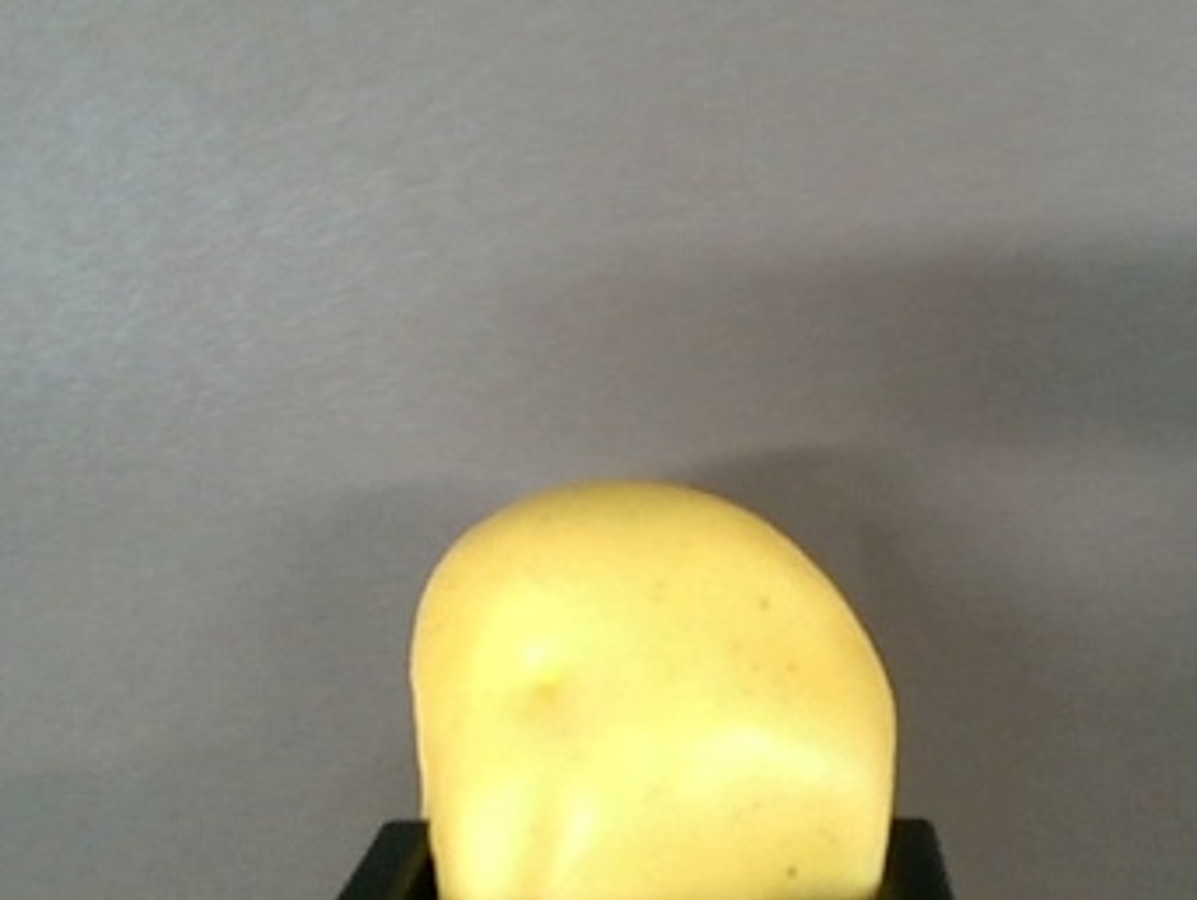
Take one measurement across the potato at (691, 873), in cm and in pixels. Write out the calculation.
True span ≈ 4.4 cm
Opposite edges: (435, 873), (883, 873)
Span in pixels = 883 - 435 = 448 px
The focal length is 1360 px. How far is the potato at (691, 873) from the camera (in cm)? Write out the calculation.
Distance = focal length * true span / span in pixels = 1360 * 4.4 / 448 = 13.4 cm
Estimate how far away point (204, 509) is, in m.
0.199
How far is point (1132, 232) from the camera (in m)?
0.197
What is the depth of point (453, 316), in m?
0.197
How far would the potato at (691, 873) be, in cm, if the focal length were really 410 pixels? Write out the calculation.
Distance = focal length * true span / span in pixels = 410 * 4.4 / 448 = 4.0 cm
